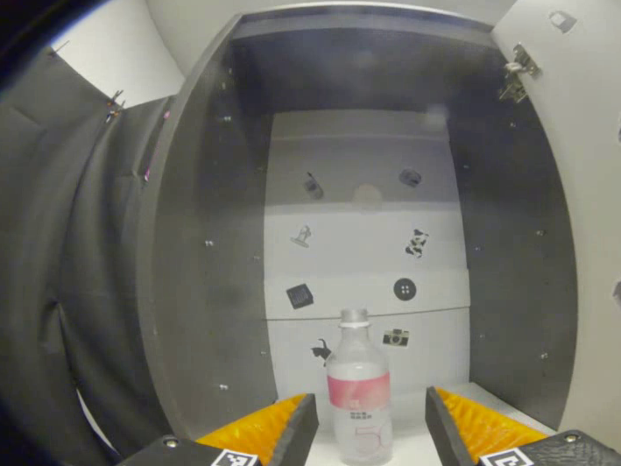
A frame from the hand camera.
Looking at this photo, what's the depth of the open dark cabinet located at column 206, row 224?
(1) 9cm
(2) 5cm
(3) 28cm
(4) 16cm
3
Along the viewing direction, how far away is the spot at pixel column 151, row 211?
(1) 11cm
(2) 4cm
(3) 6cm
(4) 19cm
4
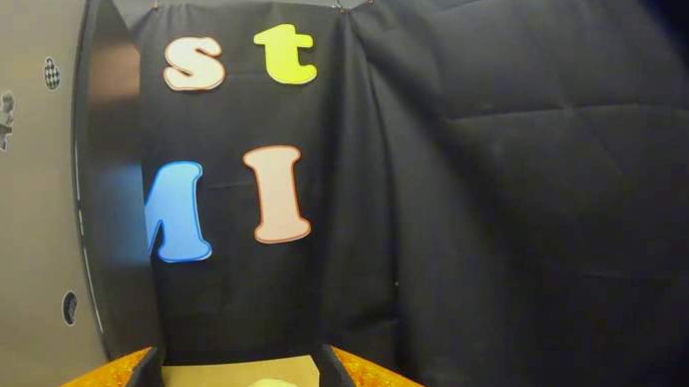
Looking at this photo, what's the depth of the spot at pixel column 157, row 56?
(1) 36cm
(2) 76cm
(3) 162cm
2
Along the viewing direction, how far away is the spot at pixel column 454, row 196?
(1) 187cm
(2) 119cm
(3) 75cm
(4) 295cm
3
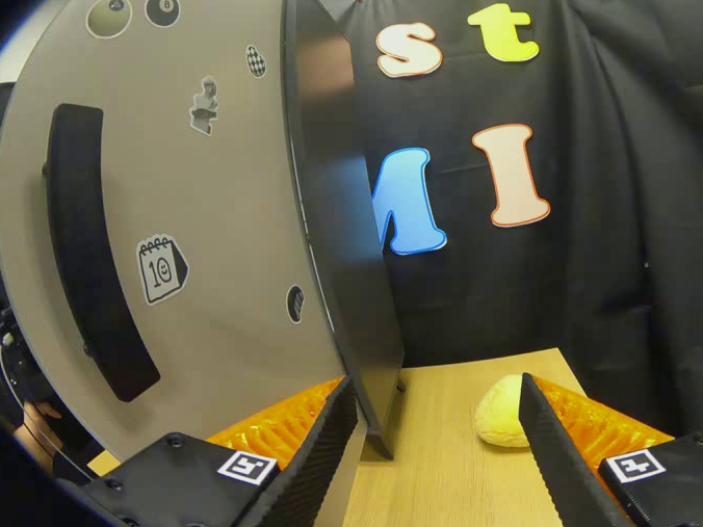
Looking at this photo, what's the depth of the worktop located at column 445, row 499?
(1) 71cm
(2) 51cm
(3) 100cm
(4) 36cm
4
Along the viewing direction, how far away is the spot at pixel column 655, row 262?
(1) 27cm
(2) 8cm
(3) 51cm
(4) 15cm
3
